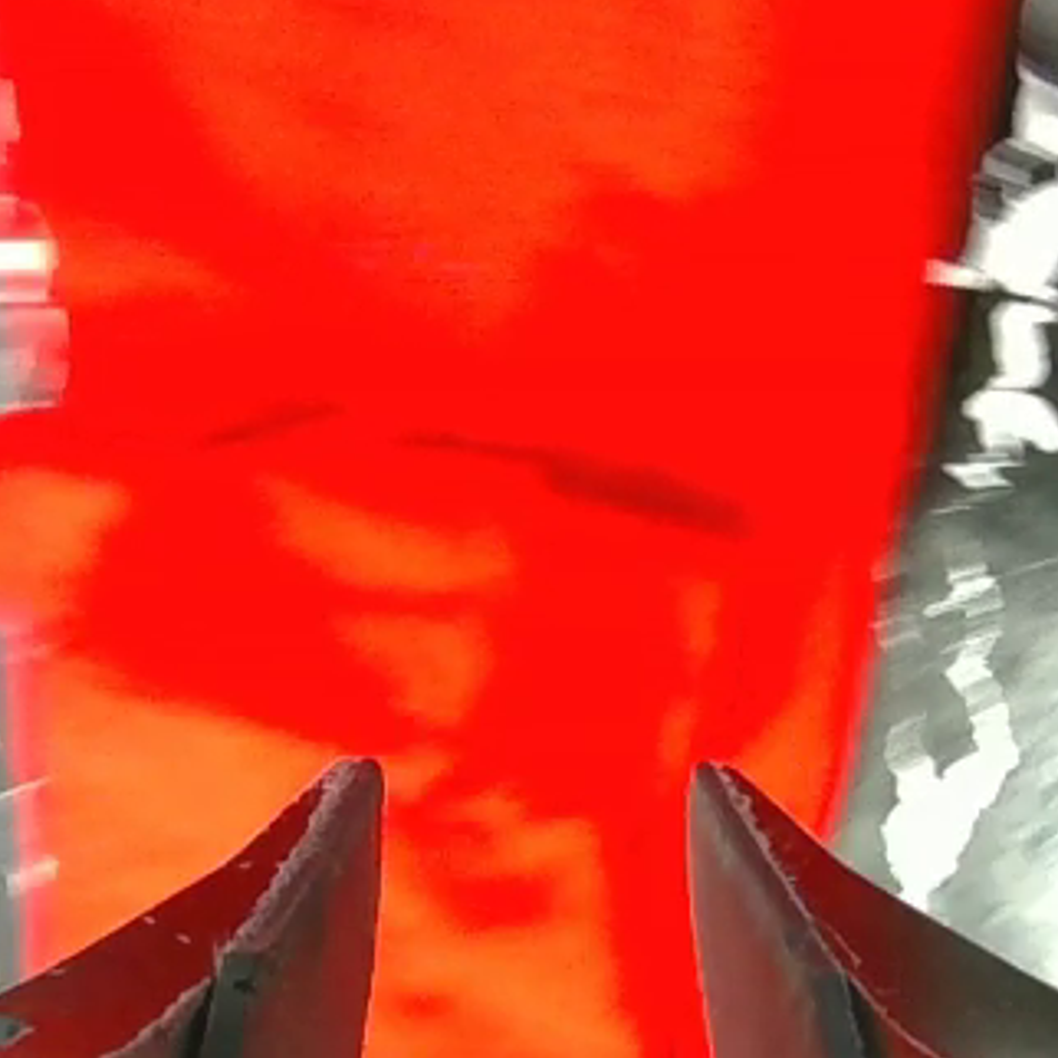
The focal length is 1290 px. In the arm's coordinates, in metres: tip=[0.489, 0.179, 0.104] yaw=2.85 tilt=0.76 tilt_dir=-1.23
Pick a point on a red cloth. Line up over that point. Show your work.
Red cloth: at (491, 175)
Spot straight below the gripper: (764, 629)
Error right in the image ≈ -0.049 m
Error up in the image ≈ 0.073 m
Image right, in the arm's axes = (cos(yaw), sin(yaw)) = (cos(2.85), sin(2.85)) = (-0.958, 0.287)
Image up, in the arm's axes = (-sin(yaw), cos(yaw)) = (-0.287, -0.958)
Move = error right * image right + error up * image up = -0.049 * (-0.958, 0.287) + 0.073 * (-0.287, -0.958) = (0.026, -0.084) m
Goal = tip + move = (0.489, 0.179) + (0.026, -0.084) = (0.515, 0.095) m
Length of the move = sqrt(0.026^2 + (-0.084)^2) = 0.088 m
Lined up before the move (within 0.02 m)? 0.088 >= 0.02, so no
